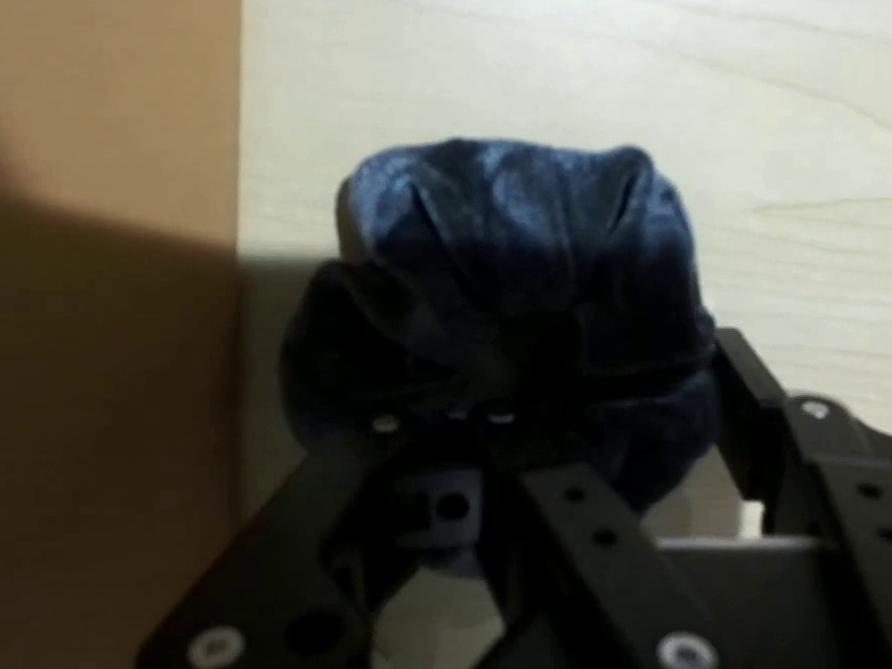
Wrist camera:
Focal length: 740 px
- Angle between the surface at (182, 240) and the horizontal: 69 deg
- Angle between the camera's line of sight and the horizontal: 69 deg
